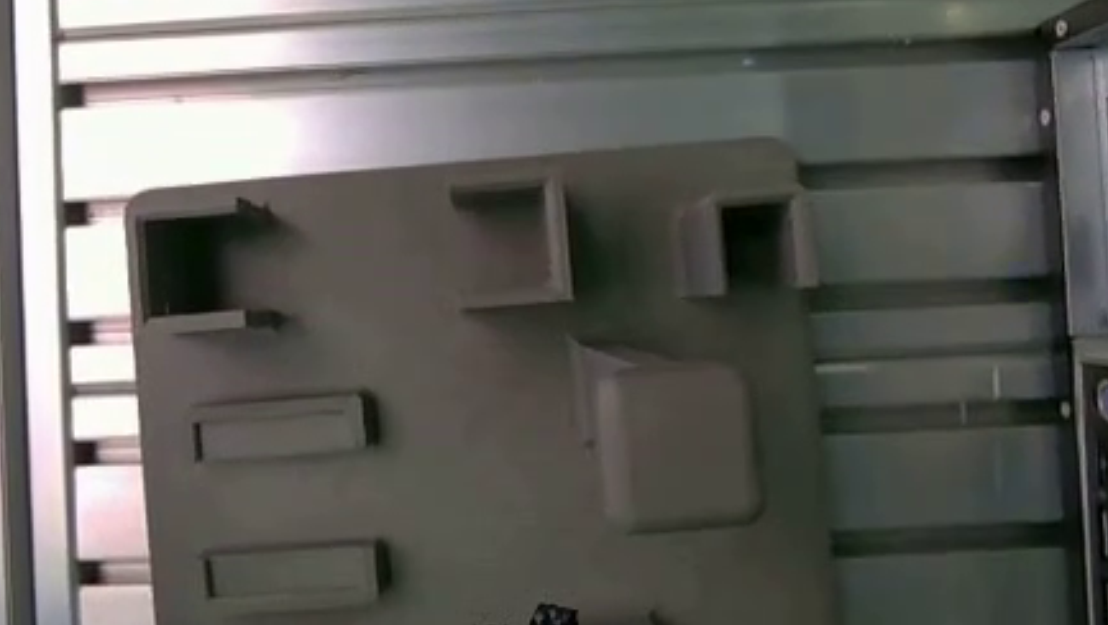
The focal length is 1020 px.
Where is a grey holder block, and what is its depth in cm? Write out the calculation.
Pixel: (743, 242)
Endpoints: (677, 250), (812, 236)
Apparent size = sqrt((812 - 677)^2 + (250 - 236)^2) = 136 px
Real size ≈ 4.1 cm
Depth = focal length * real size / apparent size = 1020 * 4.1 / 136 = 30.8 cm
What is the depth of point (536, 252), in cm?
32.5
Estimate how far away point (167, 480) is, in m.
0.33
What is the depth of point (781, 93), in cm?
33.1
